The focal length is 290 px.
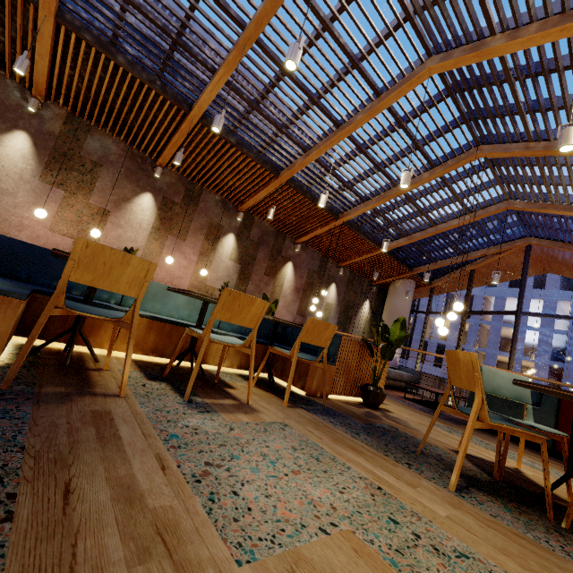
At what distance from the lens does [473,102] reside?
575cm

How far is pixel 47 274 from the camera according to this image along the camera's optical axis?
2711mm

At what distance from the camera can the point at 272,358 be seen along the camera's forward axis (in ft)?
12.9

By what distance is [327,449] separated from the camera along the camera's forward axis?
6.02 feet

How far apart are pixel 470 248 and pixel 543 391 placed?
10.8m

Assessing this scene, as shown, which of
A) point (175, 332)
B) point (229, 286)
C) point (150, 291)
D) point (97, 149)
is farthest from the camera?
point (229, 286)

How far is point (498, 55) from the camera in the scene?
4.43 m

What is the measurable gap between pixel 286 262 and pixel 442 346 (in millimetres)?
33329

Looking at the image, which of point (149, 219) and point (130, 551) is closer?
point (130, 551)

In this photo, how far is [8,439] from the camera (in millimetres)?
1059

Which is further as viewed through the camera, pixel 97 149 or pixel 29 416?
pixel 97 149

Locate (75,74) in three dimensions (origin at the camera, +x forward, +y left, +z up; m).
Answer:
(5.90, 4.34, 4.36)

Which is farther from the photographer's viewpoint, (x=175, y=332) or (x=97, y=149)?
(x=97, y=149)

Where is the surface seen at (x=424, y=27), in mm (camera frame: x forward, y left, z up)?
(4758, -2297, 4304)

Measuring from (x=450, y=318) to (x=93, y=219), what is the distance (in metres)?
8.79

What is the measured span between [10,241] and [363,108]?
261 inches

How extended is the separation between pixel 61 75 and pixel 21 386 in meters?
7.64

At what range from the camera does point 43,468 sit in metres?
0.96

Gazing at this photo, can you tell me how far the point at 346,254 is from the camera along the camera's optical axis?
12258mm

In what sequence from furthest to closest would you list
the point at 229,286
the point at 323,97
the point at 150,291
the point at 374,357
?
1. the point at 229,286
2. the point at 323,97
3. the point at 374,357
4. the point at 150,291

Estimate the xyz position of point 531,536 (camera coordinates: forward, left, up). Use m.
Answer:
(1.43, -1.23, -1.25)

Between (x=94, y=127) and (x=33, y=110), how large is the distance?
1.14m

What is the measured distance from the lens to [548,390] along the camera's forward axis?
1885 millimetres
